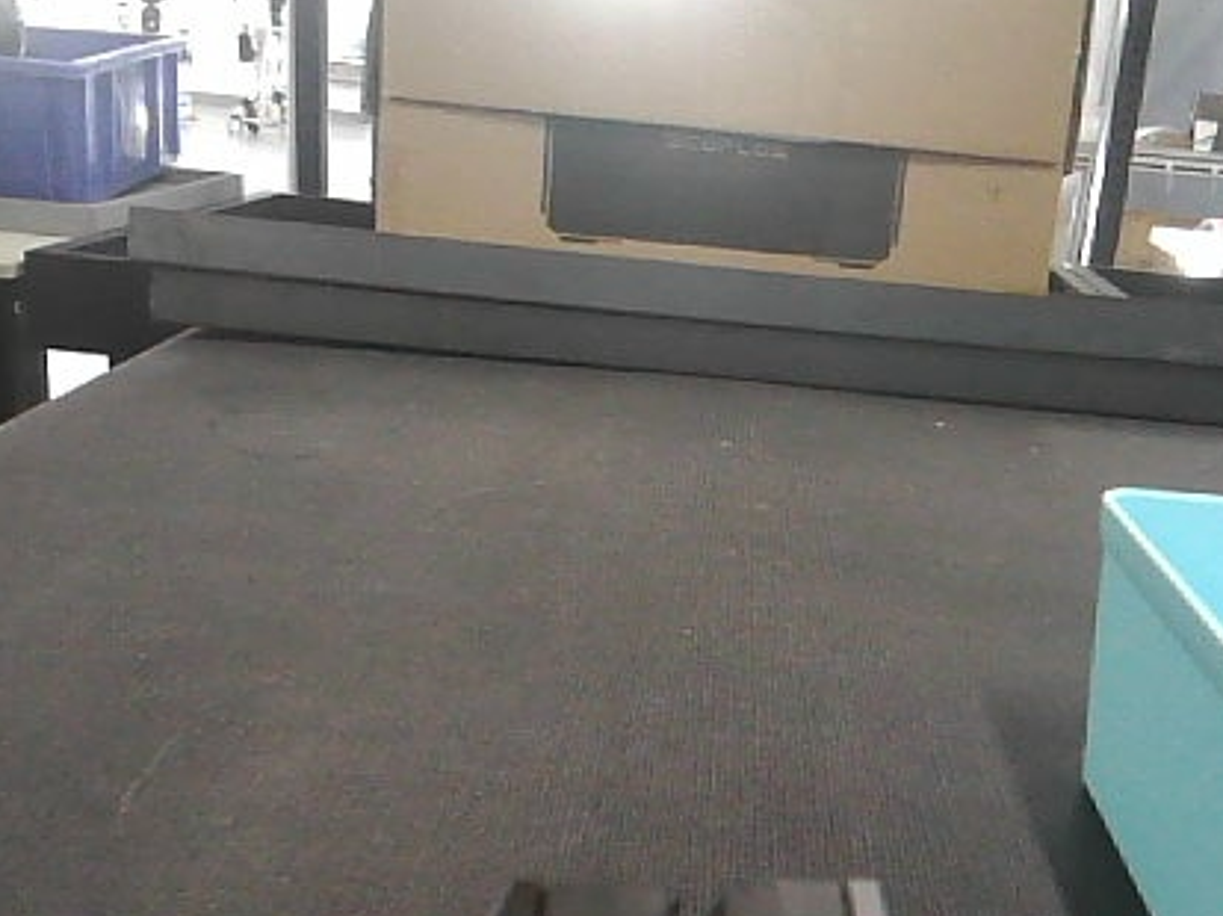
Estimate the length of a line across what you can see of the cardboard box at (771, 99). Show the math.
Real size ≈ 45.7 cm
Edges: (383, 63), (1075, 128)
Size in pixels = sqrt((1075 - 383)^2 + (128 - 63)^2) = 695 px
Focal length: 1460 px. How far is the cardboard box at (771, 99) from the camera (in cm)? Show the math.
Depth = focal length * real size / size in pixels = 1460 * 45.7 / 695 = 96.0 cm
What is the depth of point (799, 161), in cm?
97.2
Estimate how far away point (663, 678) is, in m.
0.549
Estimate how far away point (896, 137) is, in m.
0.966
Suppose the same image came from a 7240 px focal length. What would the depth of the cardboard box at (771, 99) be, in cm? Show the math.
Depth = focal length * real size / size in pixels = 7240 * 45.7 / 695 = 476.1 cm
